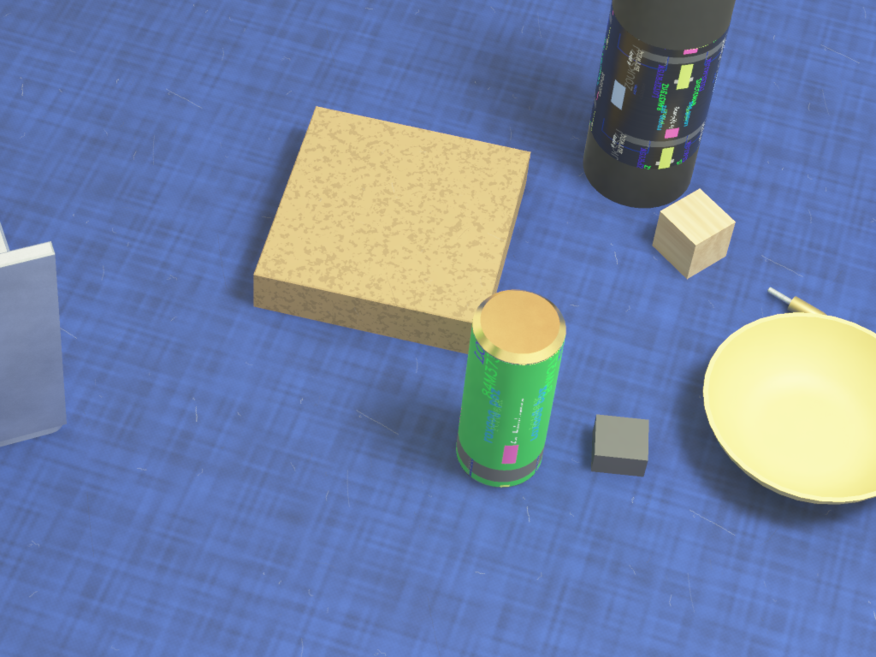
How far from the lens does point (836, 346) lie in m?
1.286

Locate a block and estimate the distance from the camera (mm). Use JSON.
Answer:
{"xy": [619, 446], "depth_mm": 1233}

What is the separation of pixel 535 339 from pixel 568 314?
0.613 ft

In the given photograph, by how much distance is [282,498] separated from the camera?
3.989ft

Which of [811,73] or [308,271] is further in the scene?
[811,73]

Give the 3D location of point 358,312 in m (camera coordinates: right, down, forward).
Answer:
(-0.050, -0.010, 1.282)

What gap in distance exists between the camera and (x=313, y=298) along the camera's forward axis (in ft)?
4.204

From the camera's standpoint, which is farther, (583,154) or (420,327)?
(583,154)

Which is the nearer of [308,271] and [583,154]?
[308,271]

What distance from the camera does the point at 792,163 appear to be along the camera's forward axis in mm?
1411

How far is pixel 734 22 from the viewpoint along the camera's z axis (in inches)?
58.81

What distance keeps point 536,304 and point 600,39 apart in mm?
386

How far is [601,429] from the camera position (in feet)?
4.068

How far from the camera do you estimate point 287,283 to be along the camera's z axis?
1.275 m

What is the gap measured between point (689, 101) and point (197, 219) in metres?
0.333

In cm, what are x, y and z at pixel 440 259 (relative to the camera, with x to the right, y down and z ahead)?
(0.2, -4.4, 129.3)

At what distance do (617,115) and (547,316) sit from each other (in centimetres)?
22.7

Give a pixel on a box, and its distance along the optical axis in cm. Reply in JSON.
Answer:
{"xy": [391, 229], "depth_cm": 130.5}

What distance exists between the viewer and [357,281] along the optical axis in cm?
127.7
